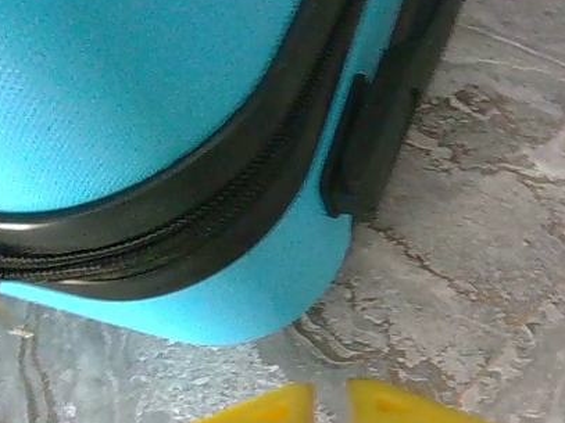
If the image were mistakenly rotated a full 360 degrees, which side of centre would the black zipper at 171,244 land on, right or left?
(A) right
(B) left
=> B
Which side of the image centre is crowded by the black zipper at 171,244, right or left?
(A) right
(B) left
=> B
